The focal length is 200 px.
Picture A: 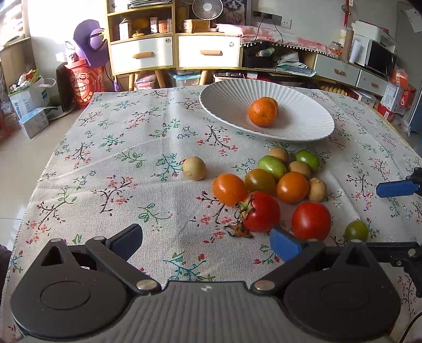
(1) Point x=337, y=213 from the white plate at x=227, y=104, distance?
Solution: approximately 22.5 cm
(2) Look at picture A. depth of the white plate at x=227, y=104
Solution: approximately 30.8 cm
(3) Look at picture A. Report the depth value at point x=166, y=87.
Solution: approximately 117.2 cm
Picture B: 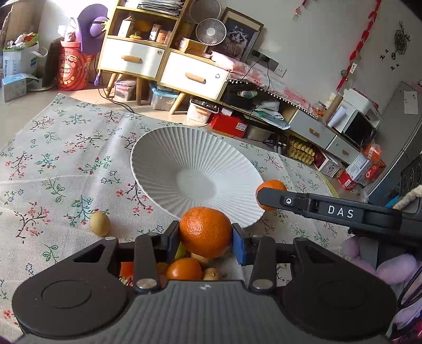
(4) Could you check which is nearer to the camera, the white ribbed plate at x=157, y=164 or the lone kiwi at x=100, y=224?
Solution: the lone kiwi
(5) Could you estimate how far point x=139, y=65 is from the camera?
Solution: approximately 92.9 cm
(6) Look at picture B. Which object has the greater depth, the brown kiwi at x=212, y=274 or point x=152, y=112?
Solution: point x=152, y=112
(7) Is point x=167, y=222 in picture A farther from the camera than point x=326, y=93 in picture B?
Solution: no
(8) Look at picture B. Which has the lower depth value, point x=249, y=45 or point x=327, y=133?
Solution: point x=249, y=45
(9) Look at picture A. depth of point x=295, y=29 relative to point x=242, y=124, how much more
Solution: approximately 85.6 cm
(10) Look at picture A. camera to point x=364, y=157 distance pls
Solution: approximately 26.6 cm
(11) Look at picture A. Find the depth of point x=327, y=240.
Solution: approximately 16.4 cm
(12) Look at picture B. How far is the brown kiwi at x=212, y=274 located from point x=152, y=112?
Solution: approximately 112.2 cm
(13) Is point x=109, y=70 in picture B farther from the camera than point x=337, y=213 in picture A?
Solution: yes
